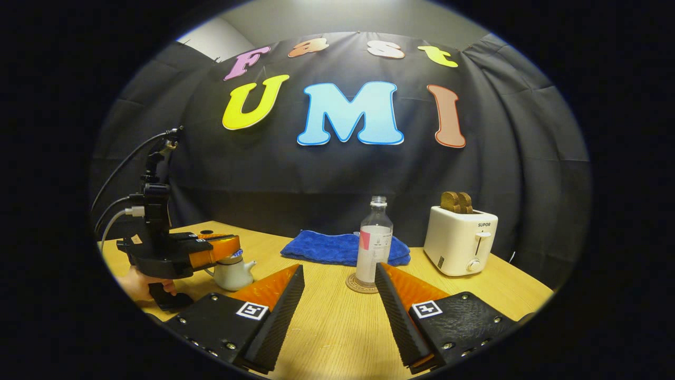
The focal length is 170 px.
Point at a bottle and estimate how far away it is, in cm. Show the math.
Pixel: (376, 233)
Opposite edges: (359, 239), (391, 242)
Apparent span = sqrt((391 - 359)^2 + (242 - 239)^2) = 32 px
Physical span ≈ 5.5 cm
Depth = focal length * physical span / apparent span = 170 * 5.5 / 32 = 29.2 cm
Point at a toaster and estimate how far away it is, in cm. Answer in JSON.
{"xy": [460, 233], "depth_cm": 26.9}
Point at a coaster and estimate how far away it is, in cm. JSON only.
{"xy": [355, 284], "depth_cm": 29.6}
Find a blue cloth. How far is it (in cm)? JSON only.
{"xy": [315, 247], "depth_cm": 44.6}
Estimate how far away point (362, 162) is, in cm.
51.6
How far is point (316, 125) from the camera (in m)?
0.529
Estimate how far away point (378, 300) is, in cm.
24.3
